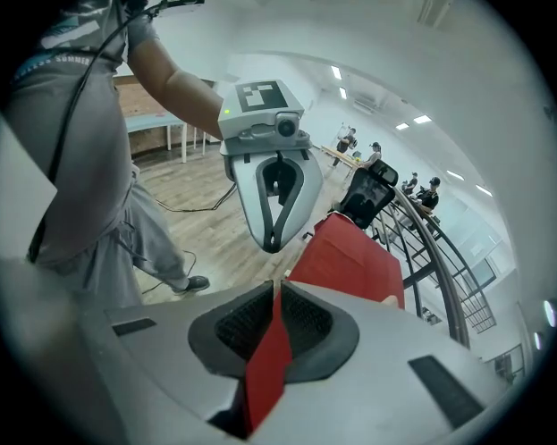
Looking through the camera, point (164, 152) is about 219 cm away.
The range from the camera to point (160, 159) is 199 cm.
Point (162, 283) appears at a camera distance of 93 cm.
